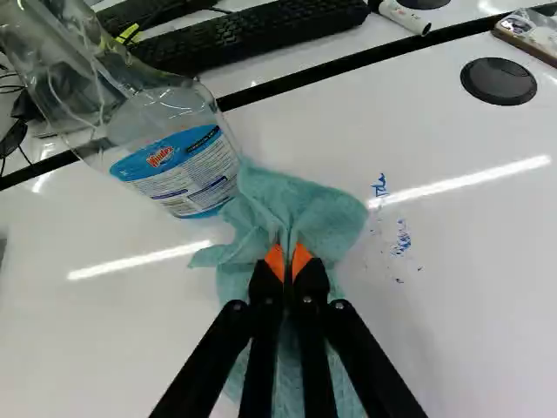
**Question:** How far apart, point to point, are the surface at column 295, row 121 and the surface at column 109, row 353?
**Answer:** 35.4 cm

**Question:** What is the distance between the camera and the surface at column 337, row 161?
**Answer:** 25.7 cm

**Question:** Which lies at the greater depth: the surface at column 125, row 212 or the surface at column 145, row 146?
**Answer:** the surface at column 125, row 212

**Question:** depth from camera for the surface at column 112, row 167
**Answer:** 15.6 cm

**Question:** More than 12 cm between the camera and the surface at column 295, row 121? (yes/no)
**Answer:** yes

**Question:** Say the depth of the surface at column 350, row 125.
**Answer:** 27.3 cm

